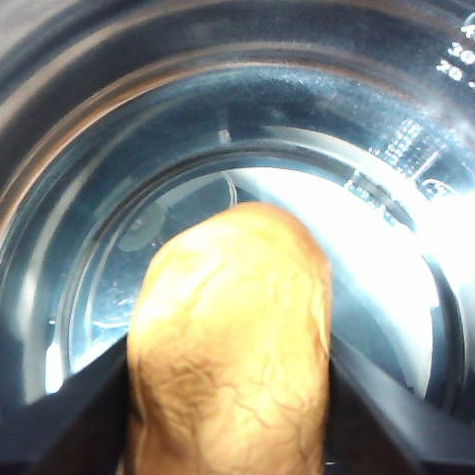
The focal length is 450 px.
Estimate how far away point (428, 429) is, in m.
0.08
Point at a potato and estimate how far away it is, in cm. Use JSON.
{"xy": [229, 341], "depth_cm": 8.7}
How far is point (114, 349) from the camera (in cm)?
11.0
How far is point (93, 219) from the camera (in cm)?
17.1
